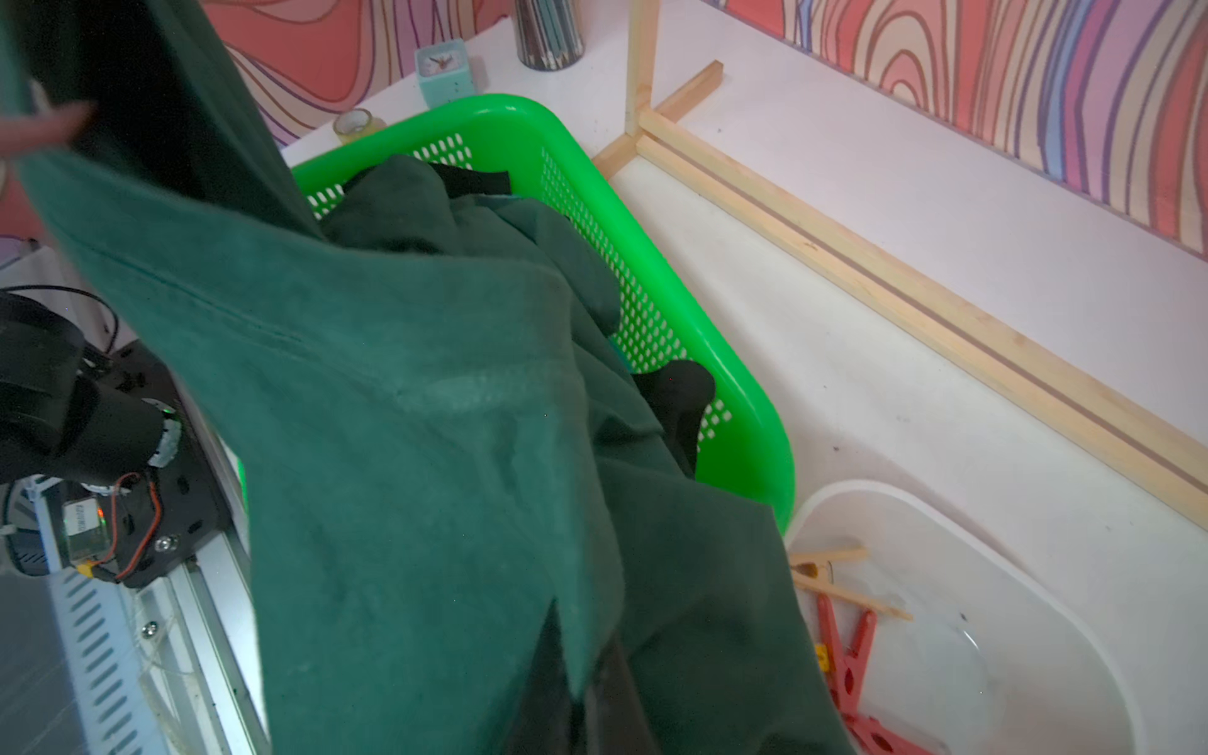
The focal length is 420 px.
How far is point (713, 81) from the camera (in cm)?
46.6
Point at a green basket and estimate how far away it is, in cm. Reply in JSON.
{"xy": [488, 132], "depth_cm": 35.7}
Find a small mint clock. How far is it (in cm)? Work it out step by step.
Position in the image: (442, 61)
Edges: (418, 80), (469, 66)
Apparent size = √((469 − 418)² + (80 − 66)²) = 53 px
Actual size ≈ 5.8 cm
Distance = focal length × actual size ÷ apparent size = 420 × 5.8 ÷ 53 = 46.0 cm
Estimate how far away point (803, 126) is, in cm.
44.9
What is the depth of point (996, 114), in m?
0.429
